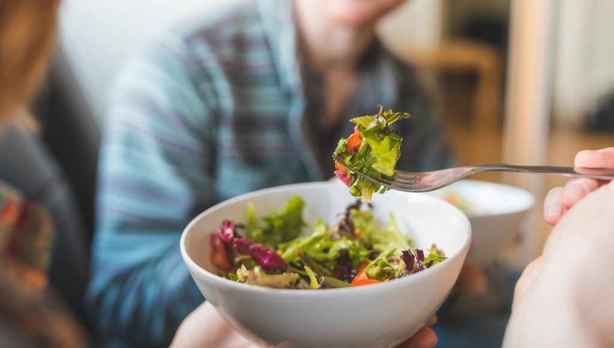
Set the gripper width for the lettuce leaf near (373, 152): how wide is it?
3.4 centimeters

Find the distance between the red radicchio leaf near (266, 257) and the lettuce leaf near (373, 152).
8.6 centimeters

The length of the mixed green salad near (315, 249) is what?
13.9 centimeters

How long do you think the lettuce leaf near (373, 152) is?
5.1 centimeters

